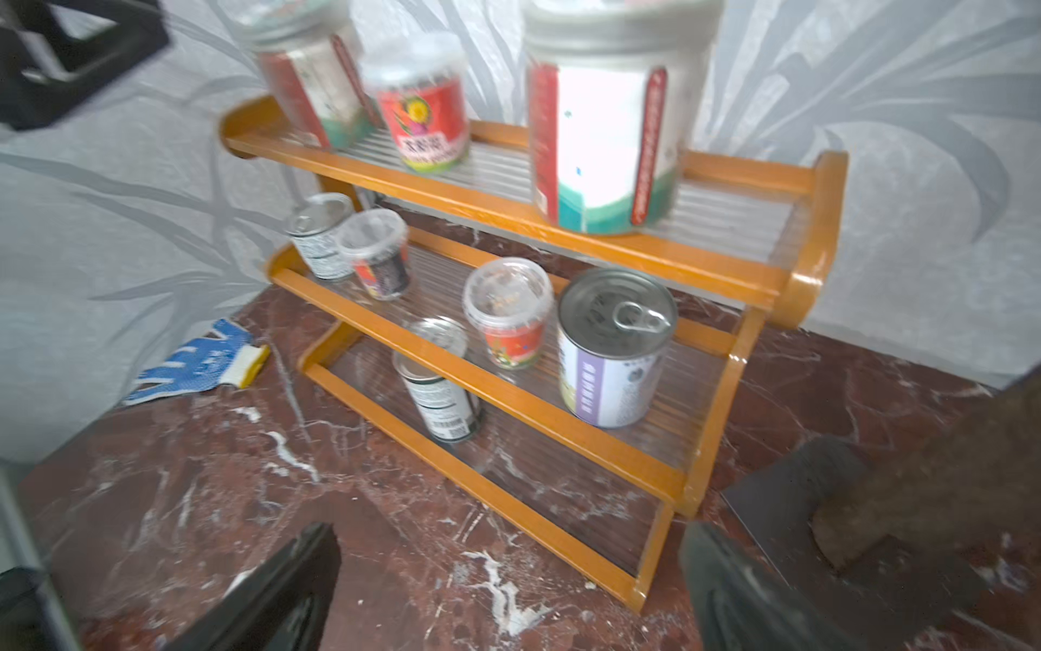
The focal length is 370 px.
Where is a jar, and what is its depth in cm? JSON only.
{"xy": [413, 73], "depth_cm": 21.8}
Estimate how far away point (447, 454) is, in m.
0.418
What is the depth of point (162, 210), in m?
0.591
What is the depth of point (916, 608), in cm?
30.3
